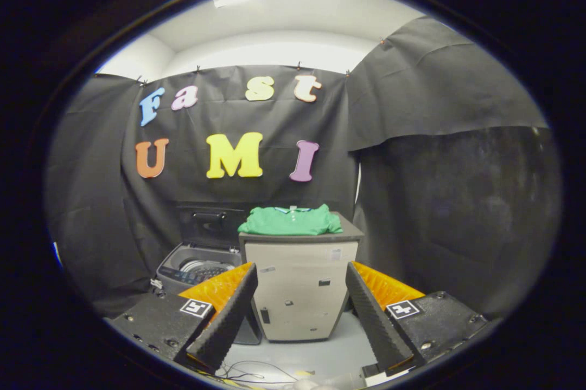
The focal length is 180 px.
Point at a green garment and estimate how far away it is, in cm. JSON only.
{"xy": [273, 221], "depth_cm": 58.6}
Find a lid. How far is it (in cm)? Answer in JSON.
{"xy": [210, 222], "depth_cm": 74.5}
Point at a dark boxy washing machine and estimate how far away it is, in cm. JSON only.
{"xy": [205, 255], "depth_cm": 70.2}
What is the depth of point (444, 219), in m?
0.468
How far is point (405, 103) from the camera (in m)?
0.523
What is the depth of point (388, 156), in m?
0.779
